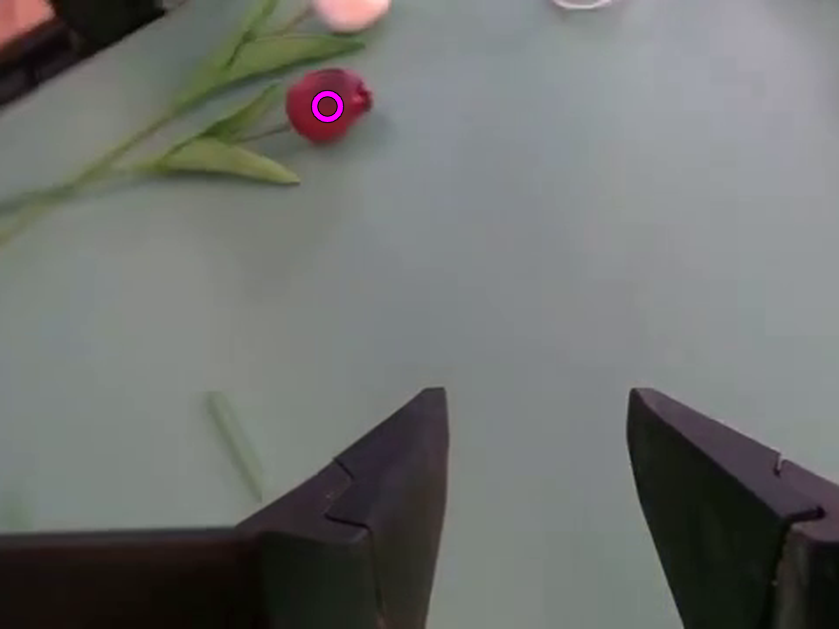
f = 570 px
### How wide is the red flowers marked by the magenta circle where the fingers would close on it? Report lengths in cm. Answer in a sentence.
I'd estimate 4.5 cm.

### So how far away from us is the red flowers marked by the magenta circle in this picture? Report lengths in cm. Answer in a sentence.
I'd estimate 30.1 cm.

